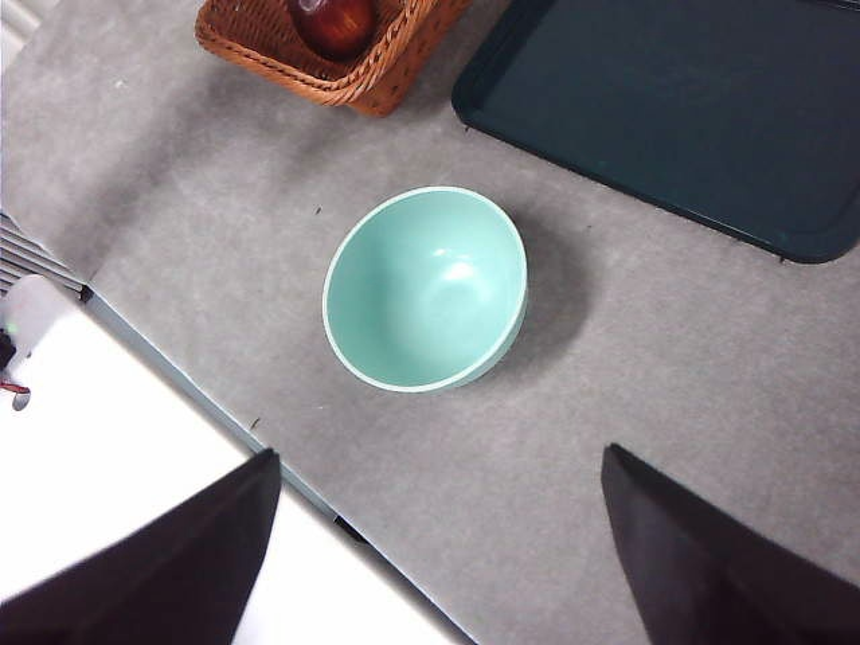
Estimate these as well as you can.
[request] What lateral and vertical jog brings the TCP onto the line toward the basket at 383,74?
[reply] left: 1.5 inches, up: 3.1 inches
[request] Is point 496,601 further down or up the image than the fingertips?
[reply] down
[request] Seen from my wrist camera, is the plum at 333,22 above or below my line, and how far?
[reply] up: 4.5 inches
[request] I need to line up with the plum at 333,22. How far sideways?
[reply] left: 3.1 inches
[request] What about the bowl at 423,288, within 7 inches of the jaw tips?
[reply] nope
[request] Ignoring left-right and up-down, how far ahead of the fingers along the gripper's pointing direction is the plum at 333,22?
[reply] 15.3 inches
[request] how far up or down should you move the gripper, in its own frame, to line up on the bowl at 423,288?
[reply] down: 1.9 inches
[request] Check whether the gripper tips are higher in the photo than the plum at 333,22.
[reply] nope
